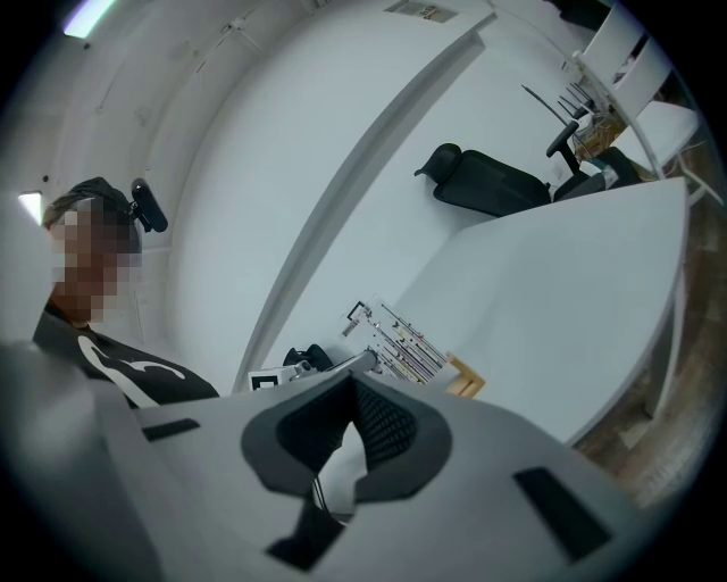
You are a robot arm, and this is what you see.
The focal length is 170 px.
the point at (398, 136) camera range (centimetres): 80
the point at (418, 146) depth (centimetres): 79
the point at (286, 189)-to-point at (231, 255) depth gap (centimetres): 20
